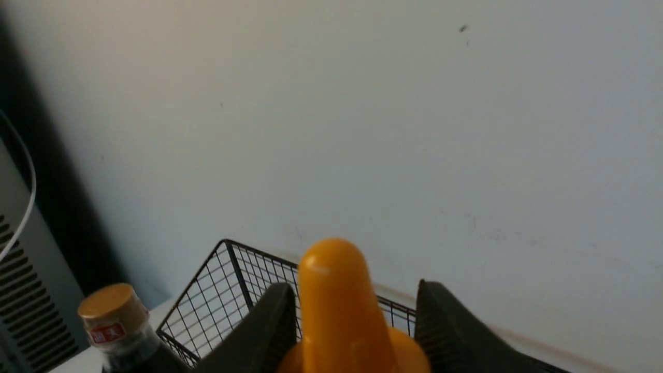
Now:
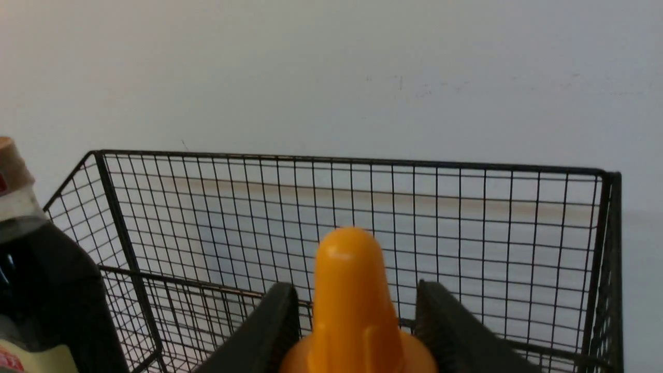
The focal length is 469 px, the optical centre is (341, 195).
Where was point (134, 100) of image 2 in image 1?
[259, 192]
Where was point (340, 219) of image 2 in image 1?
hidden
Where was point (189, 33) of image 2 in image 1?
[293, 152]
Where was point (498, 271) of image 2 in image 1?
out of view
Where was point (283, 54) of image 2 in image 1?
[365, 183]
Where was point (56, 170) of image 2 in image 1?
[213, 228]
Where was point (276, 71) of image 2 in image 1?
[360, 195]
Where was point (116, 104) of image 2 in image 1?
[247, 192]
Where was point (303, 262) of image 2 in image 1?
hidden
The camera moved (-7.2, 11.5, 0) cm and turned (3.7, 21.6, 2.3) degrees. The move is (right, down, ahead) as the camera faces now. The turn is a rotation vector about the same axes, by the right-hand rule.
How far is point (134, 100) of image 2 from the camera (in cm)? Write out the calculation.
Match in image 1: (259, 192)
Lens distortion: small
With the camera's turn undone = (259, 192) rotated by (-3.7, -21.6, -2.3) degrees = (54, 232)
Parallax in y = 232 - 100 = 132 px
Pixels from centre = 232 - 195 = 37 px
Depth = (focal length * move down - pixels from centre * move ahead) / parallax = (469 * 11.5 - 37 * 0) / 132 = (5393.5 - 0) / 132 = 5393.5 / 132 = 40.9 cm
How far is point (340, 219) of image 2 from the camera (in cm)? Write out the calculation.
Match in image 1: hidden, so can't triangulate
Estimated depth ≈ 37.3 cm
